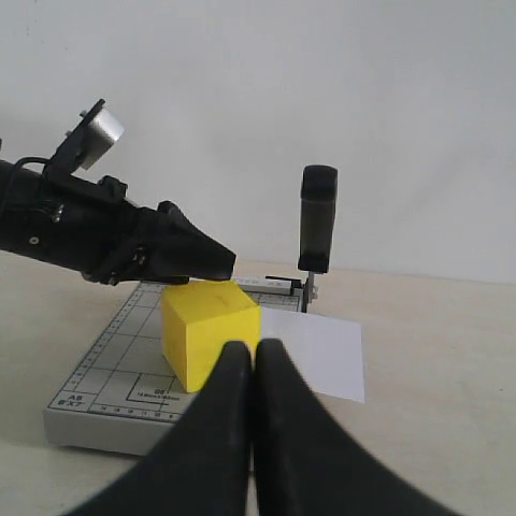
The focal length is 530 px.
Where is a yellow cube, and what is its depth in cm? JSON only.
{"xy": [205, 314], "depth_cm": 39.8}
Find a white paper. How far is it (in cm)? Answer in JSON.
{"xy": [323, 344], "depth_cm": 47.1}
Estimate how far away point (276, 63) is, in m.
0.621
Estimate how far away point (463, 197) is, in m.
0.643
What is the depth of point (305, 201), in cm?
26.8
